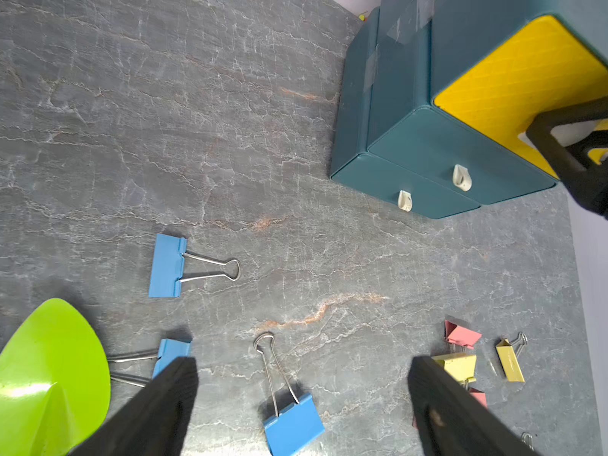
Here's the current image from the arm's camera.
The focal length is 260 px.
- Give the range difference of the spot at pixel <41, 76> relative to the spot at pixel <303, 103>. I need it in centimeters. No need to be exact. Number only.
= -12
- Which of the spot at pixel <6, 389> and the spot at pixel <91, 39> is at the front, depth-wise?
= spot at pixel <6, 389>
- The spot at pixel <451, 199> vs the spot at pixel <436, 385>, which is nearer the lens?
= spot at pixel <436, 385>
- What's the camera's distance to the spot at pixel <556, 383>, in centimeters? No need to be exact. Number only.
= 45
